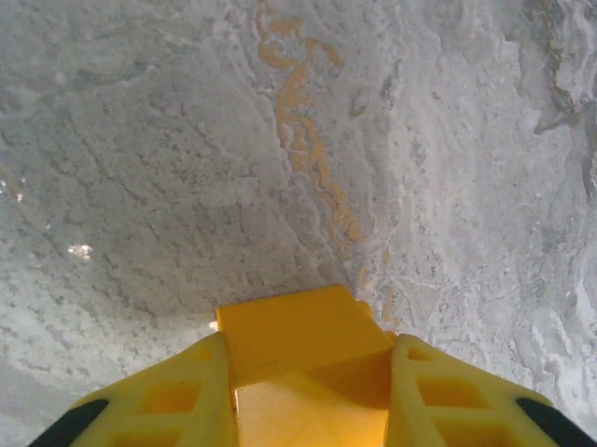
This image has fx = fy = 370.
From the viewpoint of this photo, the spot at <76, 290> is 90 mm away.
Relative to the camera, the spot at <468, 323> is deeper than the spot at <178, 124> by 50 mm.
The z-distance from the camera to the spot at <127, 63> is 78 mm.
